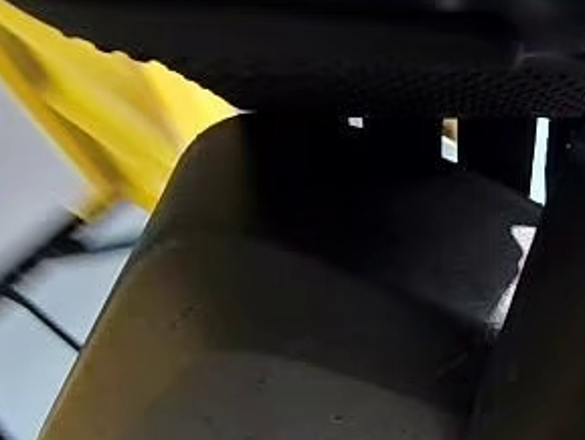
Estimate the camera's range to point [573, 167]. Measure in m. ~0.069 m
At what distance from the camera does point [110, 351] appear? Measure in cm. ~12.3 cm
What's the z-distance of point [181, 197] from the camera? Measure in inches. ~4.4 in
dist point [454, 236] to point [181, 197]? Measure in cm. ~4.6 cm
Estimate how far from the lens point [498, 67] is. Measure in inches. ~2.4 in
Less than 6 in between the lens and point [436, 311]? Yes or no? Yes
